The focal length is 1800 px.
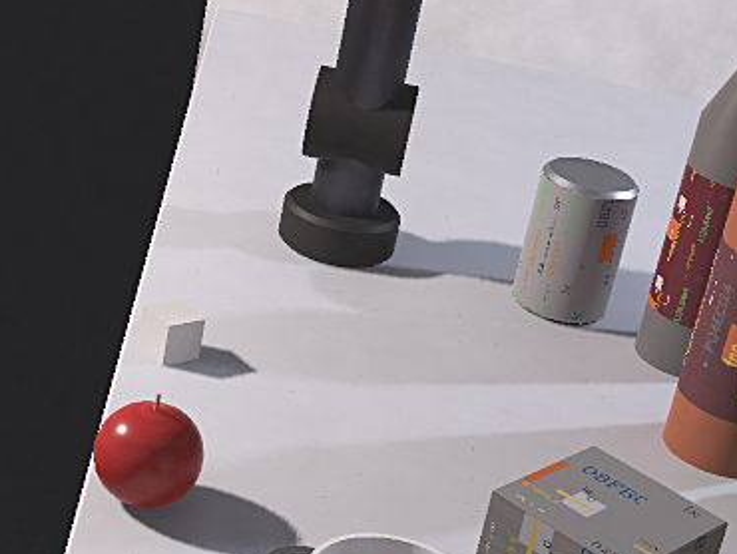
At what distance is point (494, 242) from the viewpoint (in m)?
1.476

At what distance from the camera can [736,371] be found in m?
1.153

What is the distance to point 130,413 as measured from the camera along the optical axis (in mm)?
995

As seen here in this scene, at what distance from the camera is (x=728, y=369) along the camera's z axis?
115.5 cm

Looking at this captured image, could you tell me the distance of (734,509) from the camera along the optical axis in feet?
3.755

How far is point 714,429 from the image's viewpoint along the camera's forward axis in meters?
1.172

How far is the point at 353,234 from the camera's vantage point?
1.354 meters

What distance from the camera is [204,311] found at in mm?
1252
